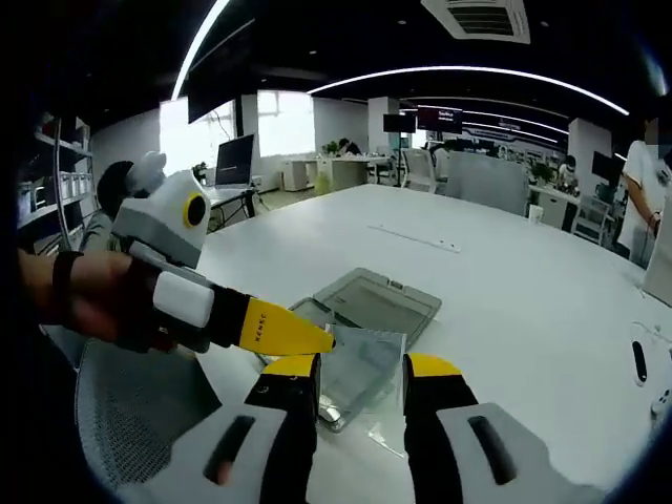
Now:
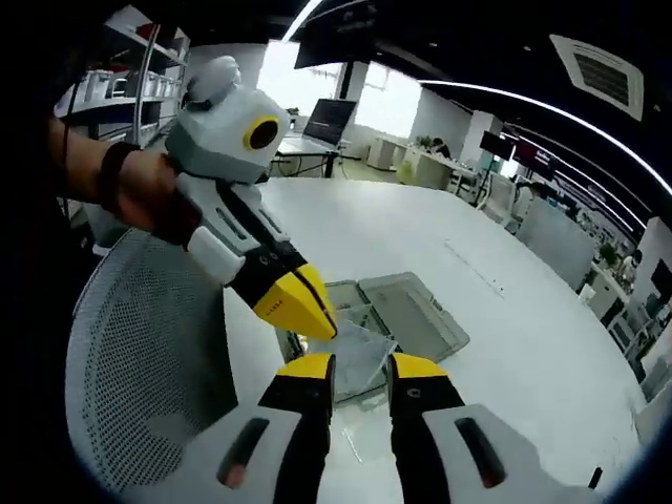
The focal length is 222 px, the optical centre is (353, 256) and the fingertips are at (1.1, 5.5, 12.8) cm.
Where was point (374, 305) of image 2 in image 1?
[336, 310]
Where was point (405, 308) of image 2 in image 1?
[367, 300]
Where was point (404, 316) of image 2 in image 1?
[369, 308]
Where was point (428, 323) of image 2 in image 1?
[395, 305]
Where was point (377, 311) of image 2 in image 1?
[341, 314]
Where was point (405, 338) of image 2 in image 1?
[378, 326]
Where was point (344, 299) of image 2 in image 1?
[308, 318]
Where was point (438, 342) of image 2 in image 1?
[412, 317]
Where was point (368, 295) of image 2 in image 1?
[327, 304]
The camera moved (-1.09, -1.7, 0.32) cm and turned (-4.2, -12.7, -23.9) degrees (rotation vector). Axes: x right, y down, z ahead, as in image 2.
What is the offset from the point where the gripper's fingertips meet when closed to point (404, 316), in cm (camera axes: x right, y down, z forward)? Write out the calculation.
Same point in image 1: (369, 308)
Lens distortion: too large to triangulate
Estimated depth ≈ 31.3 cm
Right of the camera ≈ 7.5 cm
Down from the camera ≈ 8.9 cm
From the fingertips = (right, down, depth) - fingertips = (7.5, 8.9, 31.3) - (1.1, 5.5, 12.8) = (6.4, 3.4, 18.5) cm
Between the fingers? no
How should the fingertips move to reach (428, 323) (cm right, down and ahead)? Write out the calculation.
Same point in image 1: (395, 305)
Lens distortion: small
Corrected for the turn = (395, 305) rotated by (4.2, 12.7, 23.9) degrees = (425, 315)
Parallax in y = 315 - 323 = -8 px, too small to triangulate
Estimated depth ≈ 31.1 cm
Right of the camera ≈ 11.3 cm
Down from the camera ≈ 10.2 cm
From the fingertips = (right, down, depth) - fingertips = (11.3, 10.2, 31.1) - (1.1, 5.5, 12.8) = (10.2, 4.7, 18.3) cm
Between the fingers? no
